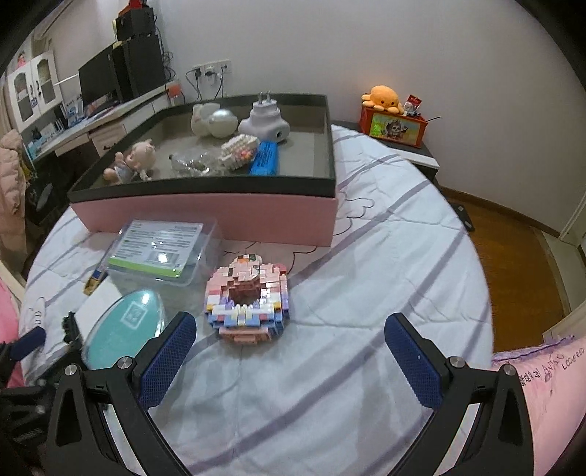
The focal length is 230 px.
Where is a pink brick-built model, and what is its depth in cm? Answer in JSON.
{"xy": [247, 294], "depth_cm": 12.8}
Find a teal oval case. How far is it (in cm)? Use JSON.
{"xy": [135, 319], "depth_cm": 10.6}
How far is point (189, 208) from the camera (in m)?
0.150
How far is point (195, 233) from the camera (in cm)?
14.2
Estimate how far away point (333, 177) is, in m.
0.134
